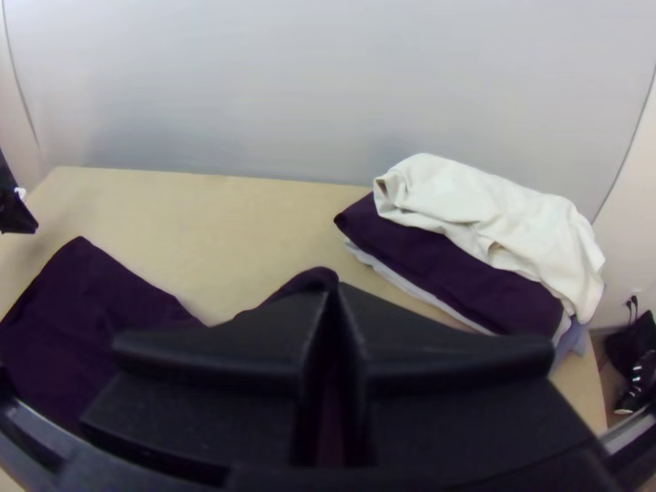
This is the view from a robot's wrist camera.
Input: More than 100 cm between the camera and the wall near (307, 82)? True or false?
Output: false
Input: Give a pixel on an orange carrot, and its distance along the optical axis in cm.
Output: not in this picture
